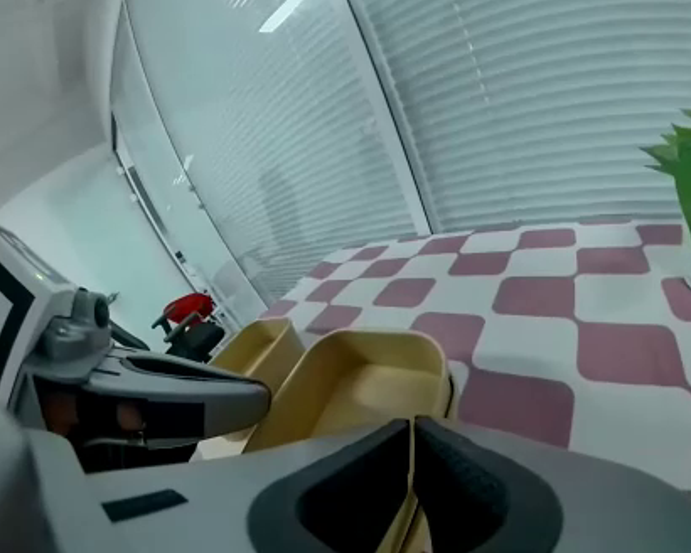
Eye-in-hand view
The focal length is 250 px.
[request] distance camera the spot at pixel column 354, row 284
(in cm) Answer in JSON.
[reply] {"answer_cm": 44.5}
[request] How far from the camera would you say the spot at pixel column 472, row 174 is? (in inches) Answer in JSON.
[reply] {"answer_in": 15.6}
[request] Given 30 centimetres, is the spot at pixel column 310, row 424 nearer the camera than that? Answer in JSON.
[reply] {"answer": true}
